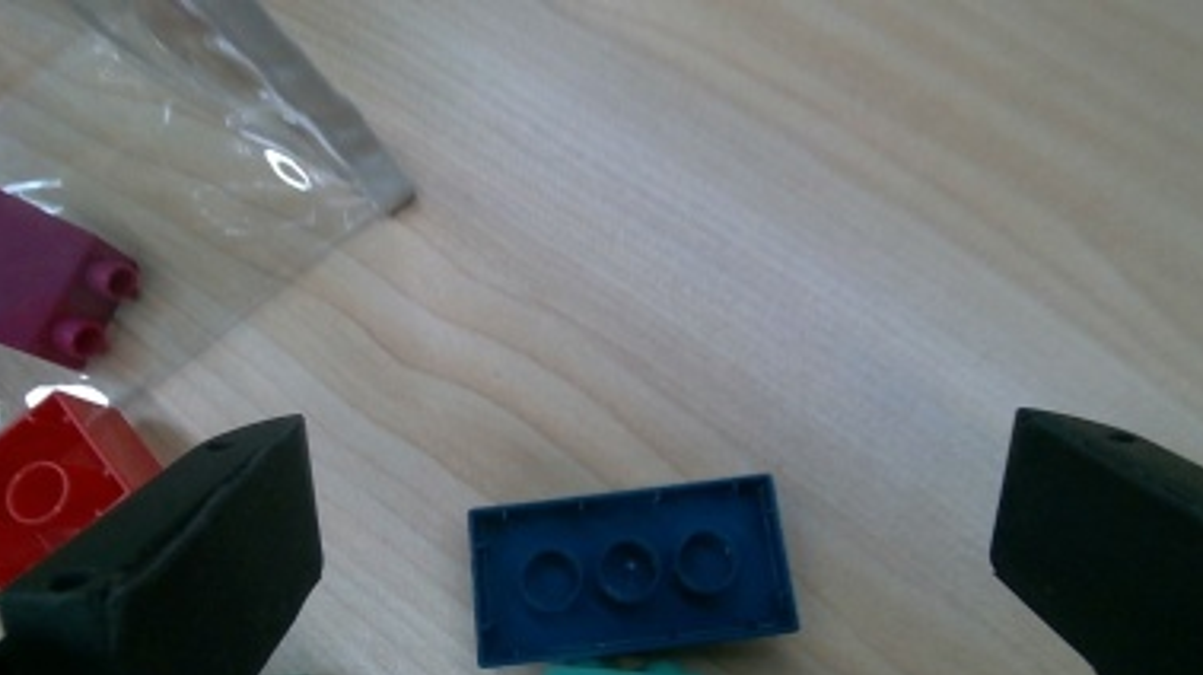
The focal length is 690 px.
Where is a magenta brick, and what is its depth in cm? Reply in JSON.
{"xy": [27, 281], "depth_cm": 15.7}
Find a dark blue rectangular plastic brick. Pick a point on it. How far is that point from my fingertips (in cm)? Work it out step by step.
Where the fingertips would meet: at (645, 422), depth ≈ 11.2 cm
Dark blue rectangular plastic brick: at (634, 571), depth ≈ 14.2 cm
Ahead = object depth - fingertip depth = 14.2 - 11.2 = 3.0 cm
Right of the fingertips ≈ 0.0 cm
Down from the fingertips ≈ 3.2 cm
Total distance = √(ahead² + right² + down²) = √(3.0² + 0.0² + 3.2²) = 4.4 cm
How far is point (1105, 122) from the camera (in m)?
0.177
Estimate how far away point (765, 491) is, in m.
0.142
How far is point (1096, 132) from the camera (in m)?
0.176
